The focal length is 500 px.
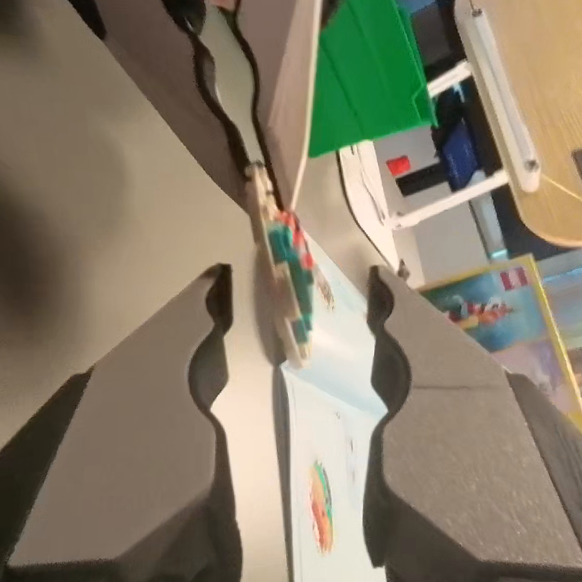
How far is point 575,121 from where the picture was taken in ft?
1.638

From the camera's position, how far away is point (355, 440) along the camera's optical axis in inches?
12.50

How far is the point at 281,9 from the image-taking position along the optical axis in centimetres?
13.6

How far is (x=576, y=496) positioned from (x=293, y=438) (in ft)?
0.600

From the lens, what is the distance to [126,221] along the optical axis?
0.188 m

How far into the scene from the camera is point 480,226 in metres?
4.237

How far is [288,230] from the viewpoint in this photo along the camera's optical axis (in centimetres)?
14.4

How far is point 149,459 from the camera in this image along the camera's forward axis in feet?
0.250

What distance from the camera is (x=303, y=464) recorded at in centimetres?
24.7

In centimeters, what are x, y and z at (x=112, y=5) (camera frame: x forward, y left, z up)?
(14.3, 4.8, 7.7)

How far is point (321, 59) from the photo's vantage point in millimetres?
359

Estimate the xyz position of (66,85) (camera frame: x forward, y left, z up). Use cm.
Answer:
(18.2, 7.8, 7.1)

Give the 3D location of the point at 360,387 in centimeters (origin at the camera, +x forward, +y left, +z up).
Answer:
(32.6, -4.6, -6.5)
